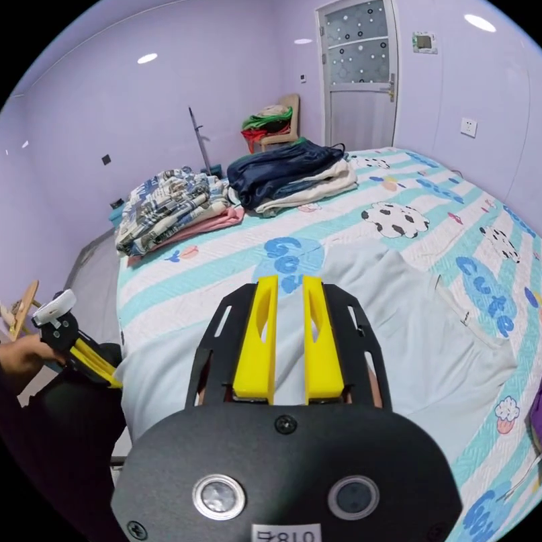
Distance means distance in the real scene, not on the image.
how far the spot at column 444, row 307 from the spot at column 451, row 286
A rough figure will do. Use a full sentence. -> The distance of the spot at column 444, row 307 from the spot at column 451, row 286 is about 7 cm.
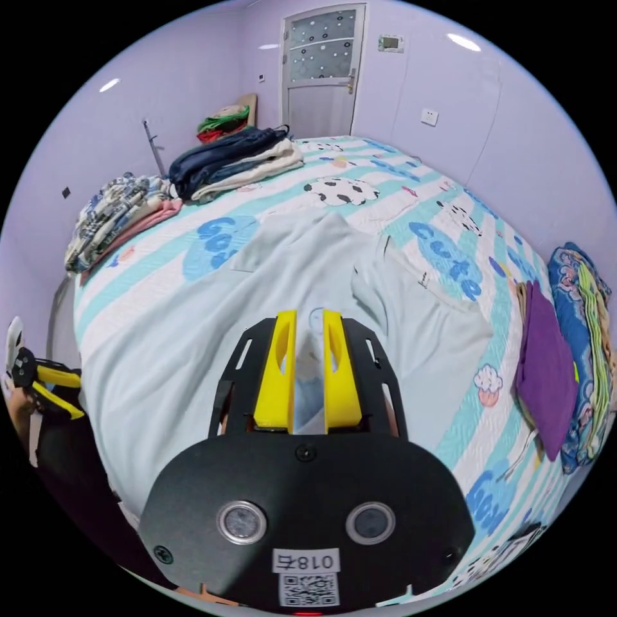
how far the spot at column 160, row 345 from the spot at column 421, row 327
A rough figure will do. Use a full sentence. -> The distance of the spot at column 160, row 345 from the spot at column 421, row 327 is about 37 cm.
